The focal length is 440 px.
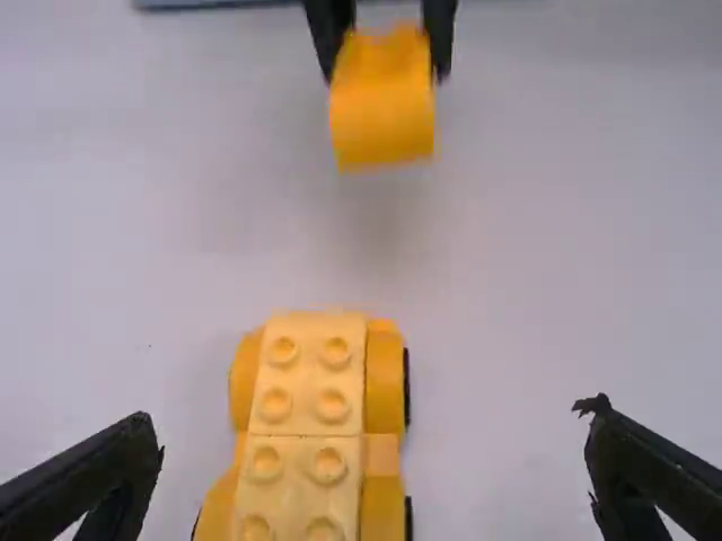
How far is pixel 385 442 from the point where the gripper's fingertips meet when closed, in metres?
0.038

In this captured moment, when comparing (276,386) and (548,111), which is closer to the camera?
(276,386)

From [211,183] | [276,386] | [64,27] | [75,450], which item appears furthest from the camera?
[64,27]

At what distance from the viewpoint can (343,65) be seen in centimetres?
14.6

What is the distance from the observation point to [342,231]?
216 millimetres

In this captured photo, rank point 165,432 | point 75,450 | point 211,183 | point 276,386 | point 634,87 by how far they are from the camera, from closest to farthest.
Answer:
point 75,450
point 276,386
point 165,432
point 211,183
point 634,87

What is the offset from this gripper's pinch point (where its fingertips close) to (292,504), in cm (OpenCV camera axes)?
(-2.0, 2.4, 1.6)

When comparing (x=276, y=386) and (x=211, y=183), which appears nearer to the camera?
(x=276, y=386)

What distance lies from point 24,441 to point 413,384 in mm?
149

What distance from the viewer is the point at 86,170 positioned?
0.842 feet

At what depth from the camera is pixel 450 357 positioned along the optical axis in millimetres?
174

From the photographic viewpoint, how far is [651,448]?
0.242 feet

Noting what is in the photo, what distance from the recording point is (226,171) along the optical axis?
0.812 ft

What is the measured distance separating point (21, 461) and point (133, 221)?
11.9cm

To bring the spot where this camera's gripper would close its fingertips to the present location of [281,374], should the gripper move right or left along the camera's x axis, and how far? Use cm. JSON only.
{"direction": "left", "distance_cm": 2.7}

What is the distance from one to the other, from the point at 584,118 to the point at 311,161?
160 mm

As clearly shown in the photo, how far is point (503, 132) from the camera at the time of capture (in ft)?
0.827

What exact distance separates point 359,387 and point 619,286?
0.421ft

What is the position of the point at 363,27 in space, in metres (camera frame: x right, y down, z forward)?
(-0.005, -0.187, 0.330)

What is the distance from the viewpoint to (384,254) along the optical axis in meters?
0.206

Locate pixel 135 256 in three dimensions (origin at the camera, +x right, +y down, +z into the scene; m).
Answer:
(-0.115, -0.009, 0.215)

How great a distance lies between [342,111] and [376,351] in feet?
0.247

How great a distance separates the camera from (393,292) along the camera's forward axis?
7.62 inches

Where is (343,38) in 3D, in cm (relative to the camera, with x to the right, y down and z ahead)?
(-1.0, -9.1, 16.8)

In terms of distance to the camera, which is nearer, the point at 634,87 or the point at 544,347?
the point at 544,347

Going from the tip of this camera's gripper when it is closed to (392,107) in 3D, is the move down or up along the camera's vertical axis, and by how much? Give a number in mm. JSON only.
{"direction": "up", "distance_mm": 85}

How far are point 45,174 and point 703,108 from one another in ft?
1.269
